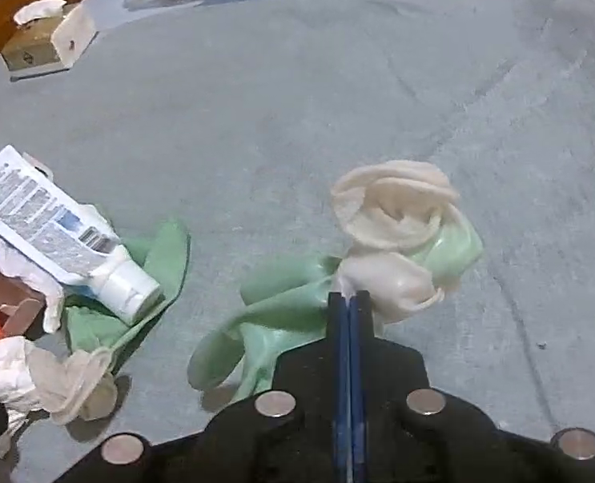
> In the actual world, the spot at <59, 394> is how far from the spot at <243, 5>?
450 millimetres.
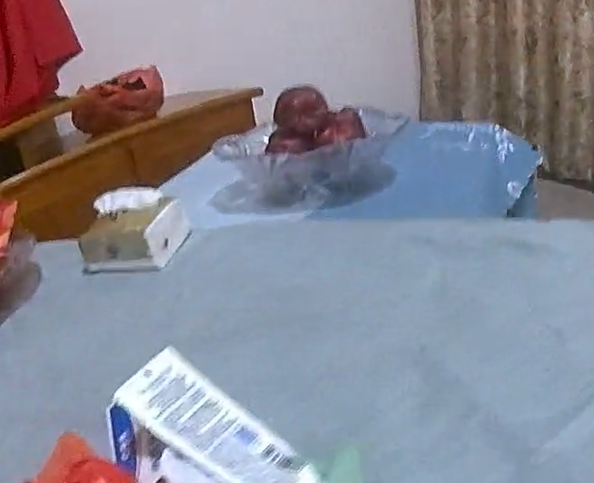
> In the actual world, the spot at <284, 156> is how far from the spot at <222, 410>?
436 millimetres.
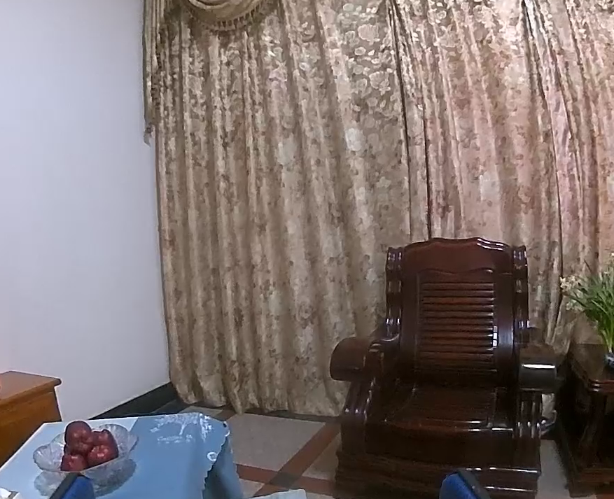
> In the actual world, the spot at <115, 89> is how far from the spot at <124, 56>?
312 millimetres.
